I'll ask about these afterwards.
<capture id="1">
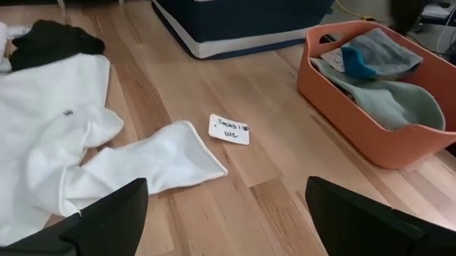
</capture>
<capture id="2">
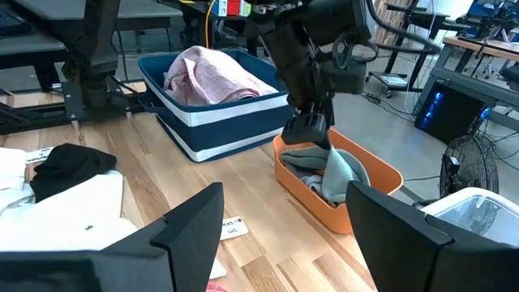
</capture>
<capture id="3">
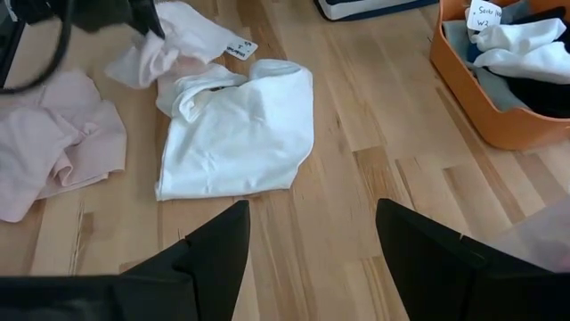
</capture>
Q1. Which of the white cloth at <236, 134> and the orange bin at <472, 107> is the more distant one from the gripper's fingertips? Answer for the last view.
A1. The orange bin.

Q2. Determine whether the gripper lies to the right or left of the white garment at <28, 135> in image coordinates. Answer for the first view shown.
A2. Right.

